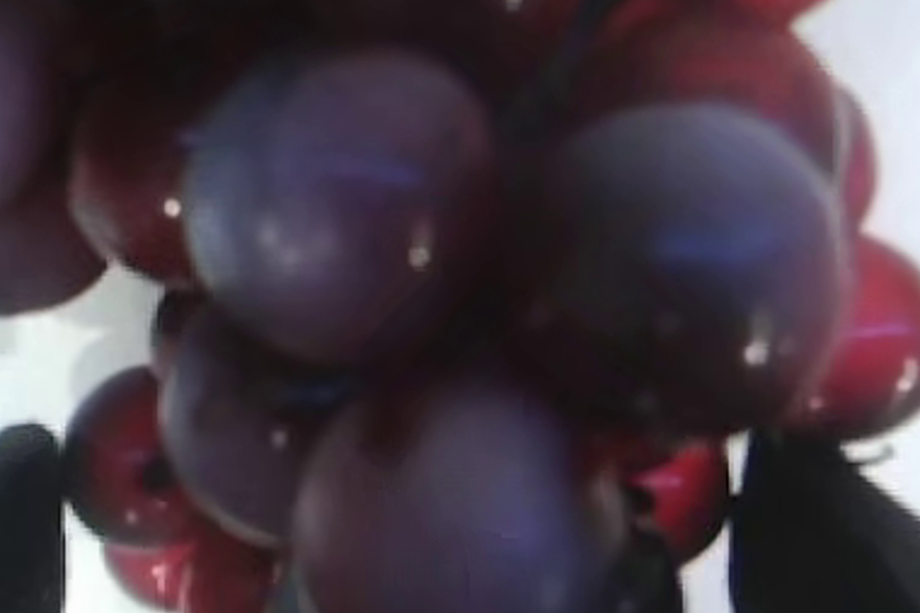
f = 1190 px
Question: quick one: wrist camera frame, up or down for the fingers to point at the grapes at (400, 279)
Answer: up

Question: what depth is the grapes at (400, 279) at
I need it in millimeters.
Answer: 68

